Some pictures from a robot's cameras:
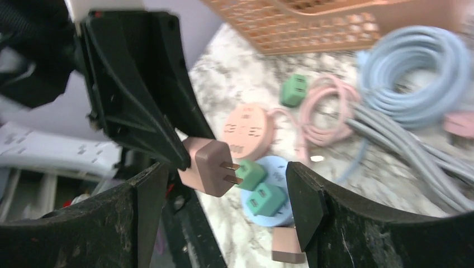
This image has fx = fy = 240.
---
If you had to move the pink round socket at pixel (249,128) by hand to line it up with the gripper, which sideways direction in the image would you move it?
Left.

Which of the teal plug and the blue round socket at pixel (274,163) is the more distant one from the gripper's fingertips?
The blue round socket.

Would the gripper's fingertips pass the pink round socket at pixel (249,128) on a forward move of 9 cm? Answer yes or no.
No.

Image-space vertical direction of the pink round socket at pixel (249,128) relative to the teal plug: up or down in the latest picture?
Up.

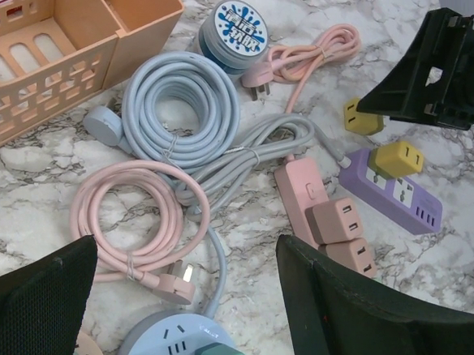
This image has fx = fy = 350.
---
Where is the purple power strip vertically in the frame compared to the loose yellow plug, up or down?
Down.

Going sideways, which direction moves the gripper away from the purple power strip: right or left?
Left.

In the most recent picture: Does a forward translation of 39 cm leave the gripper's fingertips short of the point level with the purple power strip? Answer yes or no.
No.

